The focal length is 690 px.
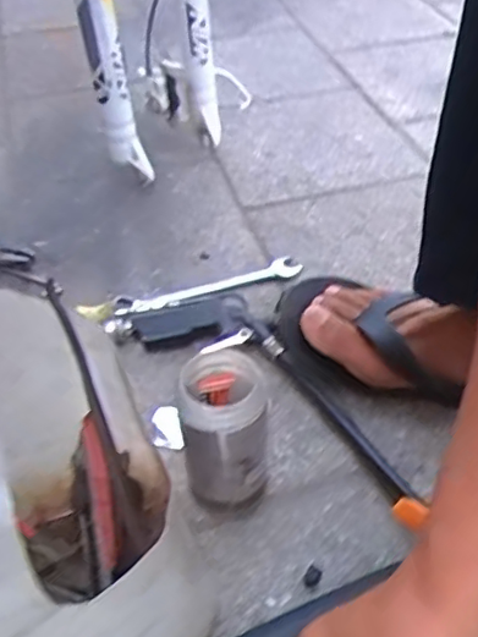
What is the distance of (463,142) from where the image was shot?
485mm

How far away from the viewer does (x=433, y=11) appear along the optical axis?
4.404 ft

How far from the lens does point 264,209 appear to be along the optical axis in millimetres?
810

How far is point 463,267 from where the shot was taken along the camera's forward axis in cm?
51.1

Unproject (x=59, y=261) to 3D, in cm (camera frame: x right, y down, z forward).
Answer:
(-19.3, -6.2, 75.9)

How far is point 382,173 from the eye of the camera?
857mm

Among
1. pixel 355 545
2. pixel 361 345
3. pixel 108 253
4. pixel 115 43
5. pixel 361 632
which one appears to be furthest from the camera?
pixel 115 43

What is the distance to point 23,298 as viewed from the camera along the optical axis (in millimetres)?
413

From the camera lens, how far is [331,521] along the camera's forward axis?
0.491 metres

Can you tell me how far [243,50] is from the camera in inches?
49.88

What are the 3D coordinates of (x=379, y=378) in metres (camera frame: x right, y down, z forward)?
(0.112, 0.048, 0.544)

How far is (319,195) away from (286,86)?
344 millimetres

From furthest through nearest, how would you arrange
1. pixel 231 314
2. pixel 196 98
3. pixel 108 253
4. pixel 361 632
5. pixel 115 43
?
1. pixel 196 98
2. pixel 115 43
3. pixel 108 253
4. pixel 231 314
5. pixel 361 632

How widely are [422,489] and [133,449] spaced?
8.49 inches

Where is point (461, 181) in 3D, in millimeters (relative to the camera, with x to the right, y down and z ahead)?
(162, -100, 494)

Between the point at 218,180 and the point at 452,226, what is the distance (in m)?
0.442

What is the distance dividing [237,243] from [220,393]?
1.056 feet

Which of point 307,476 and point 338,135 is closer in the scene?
point 307,476

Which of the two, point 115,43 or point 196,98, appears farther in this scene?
point 196,98

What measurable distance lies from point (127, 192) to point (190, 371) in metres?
0.478

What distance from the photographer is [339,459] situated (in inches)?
20.94

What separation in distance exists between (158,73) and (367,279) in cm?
48.8
